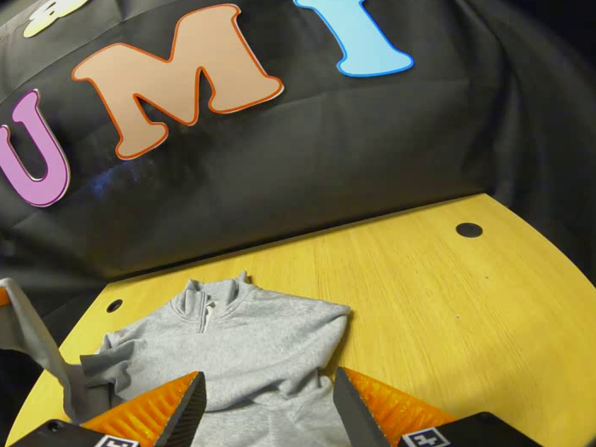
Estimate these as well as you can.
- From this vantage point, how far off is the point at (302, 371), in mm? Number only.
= 242
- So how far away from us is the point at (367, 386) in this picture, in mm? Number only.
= 110
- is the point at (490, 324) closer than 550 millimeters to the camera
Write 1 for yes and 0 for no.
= 1
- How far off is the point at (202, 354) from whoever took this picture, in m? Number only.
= 0.346
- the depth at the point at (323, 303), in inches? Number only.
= 14.4
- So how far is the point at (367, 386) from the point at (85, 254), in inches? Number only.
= 30.4
